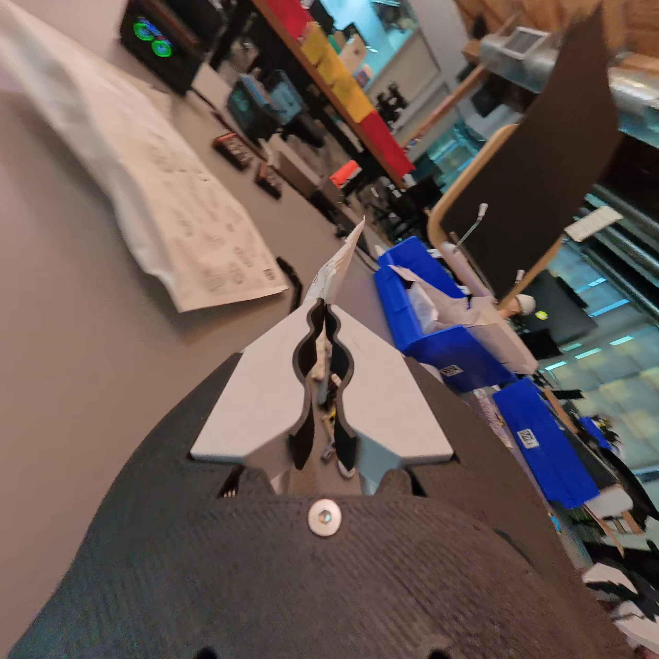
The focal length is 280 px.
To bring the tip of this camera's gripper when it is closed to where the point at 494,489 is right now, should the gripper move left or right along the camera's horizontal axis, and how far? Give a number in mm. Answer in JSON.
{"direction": "right", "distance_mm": 35}

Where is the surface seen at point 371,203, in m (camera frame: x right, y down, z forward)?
(0.741, -2.230, 4.875)

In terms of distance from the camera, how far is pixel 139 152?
0.166 meters

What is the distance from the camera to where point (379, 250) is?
0.685 m

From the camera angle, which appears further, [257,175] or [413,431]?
[257,175]

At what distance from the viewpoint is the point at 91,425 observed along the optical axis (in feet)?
0.405

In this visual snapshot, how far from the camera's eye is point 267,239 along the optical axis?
32.0 cm

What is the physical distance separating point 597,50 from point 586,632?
83.8cm

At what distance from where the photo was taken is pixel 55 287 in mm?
140

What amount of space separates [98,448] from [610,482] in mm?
920

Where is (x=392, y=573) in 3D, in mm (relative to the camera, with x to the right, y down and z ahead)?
(10, 39, 44)

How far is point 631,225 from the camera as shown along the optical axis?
4.219 metres

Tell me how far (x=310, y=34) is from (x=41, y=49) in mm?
1580

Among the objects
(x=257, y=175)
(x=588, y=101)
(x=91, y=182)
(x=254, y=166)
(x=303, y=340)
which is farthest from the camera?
(x=588, y=101)

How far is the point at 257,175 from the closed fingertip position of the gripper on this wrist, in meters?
0.304

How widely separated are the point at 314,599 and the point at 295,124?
248.4 cm

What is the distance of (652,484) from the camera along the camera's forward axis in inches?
183.57

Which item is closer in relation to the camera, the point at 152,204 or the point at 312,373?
the point at 152,204

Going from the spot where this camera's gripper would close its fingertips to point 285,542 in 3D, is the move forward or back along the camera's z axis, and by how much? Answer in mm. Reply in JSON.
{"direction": "back", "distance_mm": 106}

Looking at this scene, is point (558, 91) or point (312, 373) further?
point (558, 91)

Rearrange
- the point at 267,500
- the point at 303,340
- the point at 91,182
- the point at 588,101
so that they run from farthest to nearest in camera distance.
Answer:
the point at 588,101
the point at 91,182
the point at 303,340
the point at 267,500

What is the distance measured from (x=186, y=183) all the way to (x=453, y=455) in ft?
0.762

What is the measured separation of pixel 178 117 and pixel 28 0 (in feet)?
0.394

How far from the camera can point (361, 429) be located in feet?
0.231

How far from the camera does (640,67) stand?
3.144m

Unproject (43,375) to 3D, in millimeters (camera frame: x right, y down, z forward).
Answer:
(-124, 20, 120)

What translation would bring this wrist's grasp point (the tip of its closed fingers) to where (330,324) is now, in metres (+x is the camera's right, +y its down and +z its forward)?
(0.000, 0.012, -0.032)
